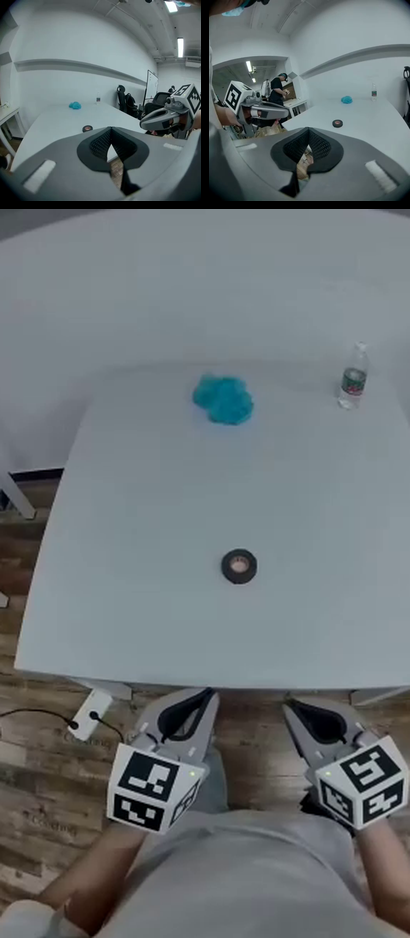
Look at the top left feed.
Work out which of point (136, 77) and point (153, 131) is closer to the camera.
Answer: Point (153, 131)
Depth-wise, point (126, 112) or point (97, 114): which comes first?
Answer: Point (97, 114)
Tell me how far into the scene point (66, 130) sits, measured from the camera. Answer in cm.
Answer: 39 cm
What's the depth of point (137, 88) in this frame in cm?
Answer: 189 cm
Compute the depth of point (105, 89) in camera coordinates. Answer in cm.
Answer: 135 cm
